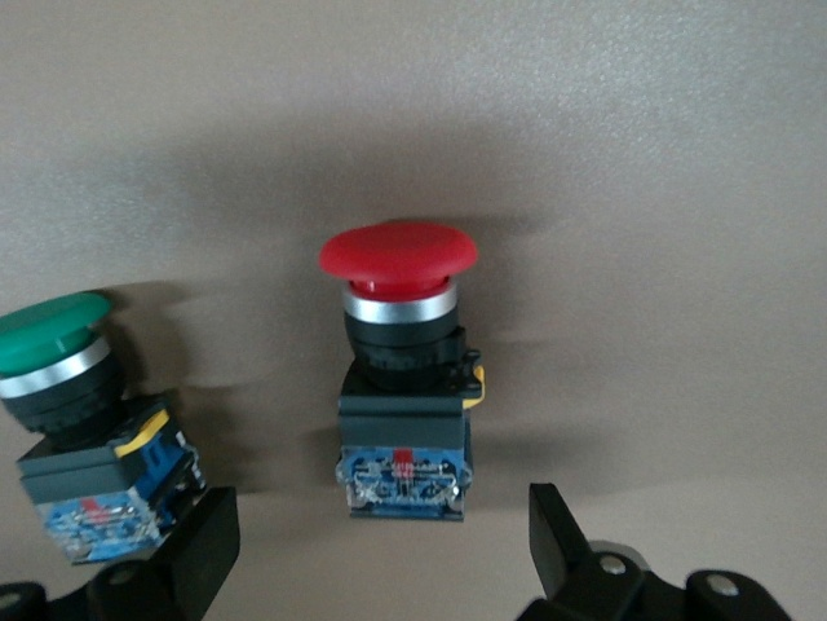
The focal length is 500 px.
Does a push to the right in the image carry the red button near (394, 261) toward or away from the green-capped button near (49, 330)? Format: JSON
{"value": "away from"}
Cropping steadily from the left border, which object starts losing pixels first: the green-capped button near (49, 330) or the red button near (394, 261)? Format: JSON
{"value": "the green-capped button"}
